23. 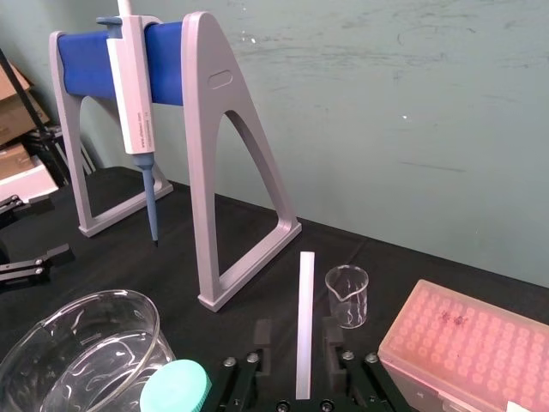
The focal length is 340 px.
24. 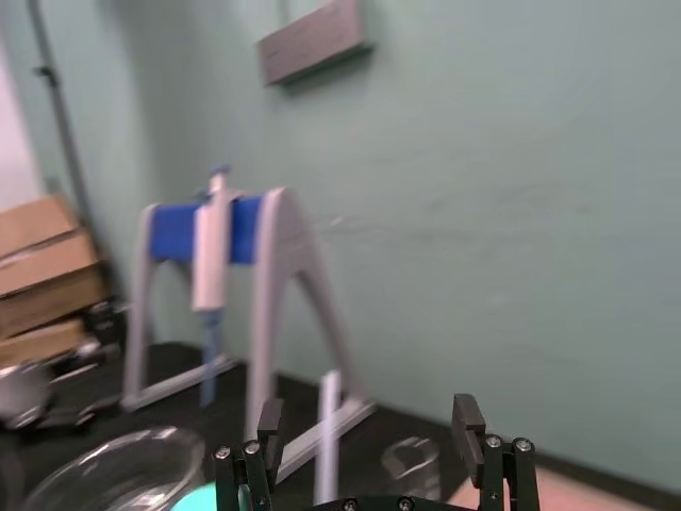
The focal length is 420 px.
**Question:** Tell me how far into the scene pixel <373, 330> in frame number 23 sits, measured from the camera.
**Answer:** 322 mm

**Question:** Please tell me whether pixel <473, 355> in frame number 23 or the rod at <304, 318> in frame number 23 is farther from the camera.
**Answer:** pixel <473, 355> in frame number 23

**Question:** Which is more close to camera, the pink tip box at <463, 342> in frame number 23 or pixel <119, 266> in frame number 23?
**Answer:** the pink tip box at <463, 342> in frame number 23

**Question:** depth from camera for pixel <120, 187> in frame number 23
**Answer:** 660 mm

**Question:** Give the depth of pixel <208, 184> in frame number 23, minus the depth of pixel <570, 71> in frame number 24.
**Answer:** -214 mm

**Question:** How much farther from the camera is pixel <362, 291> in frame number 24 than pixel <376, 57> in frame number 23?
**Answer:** 289 mm

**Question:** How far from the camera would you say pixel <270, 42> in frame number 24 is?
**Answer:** 804 mm

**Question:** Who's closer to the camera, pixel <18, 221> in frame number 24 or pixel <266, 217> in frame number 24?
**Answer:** pixel <266, 217> in frame number 24

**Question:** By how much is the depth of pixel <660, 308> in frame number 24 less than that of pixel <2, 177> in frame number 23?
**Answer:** 835 mm

